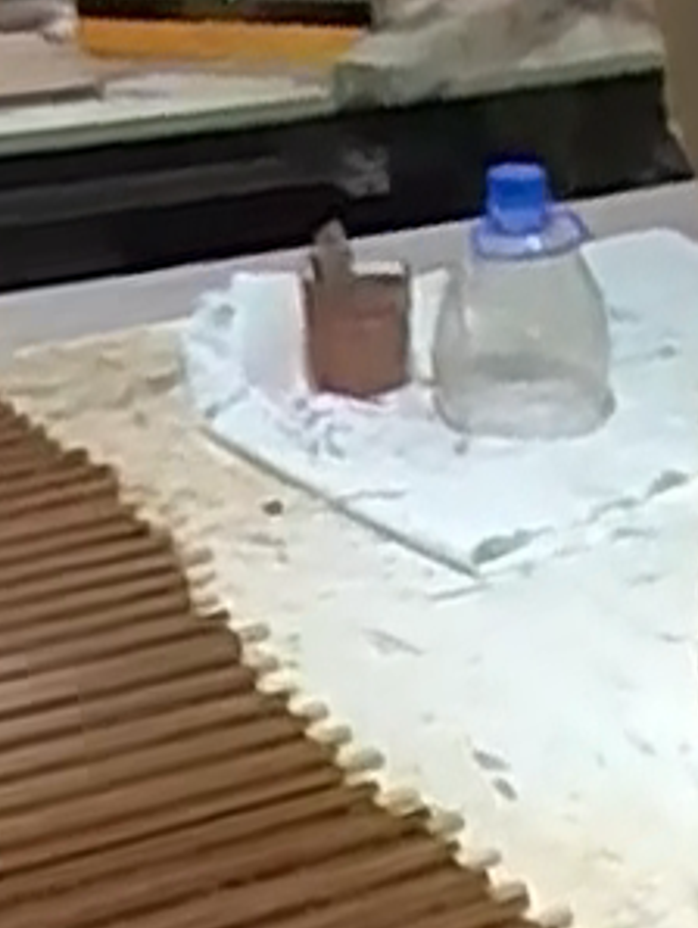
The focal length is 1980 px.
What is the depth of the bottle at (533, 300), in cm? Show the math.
Edge pixels: (507, 161), (528, 438)
Real size: about 14.5 cm
Apparent size = sqrt((528 - 507)^2 + (438 - 161)^2) = 278 px
Distance from the camera = focal length * real size / apparent size = 1980 * 14.5 / 278 = 103.3 cm
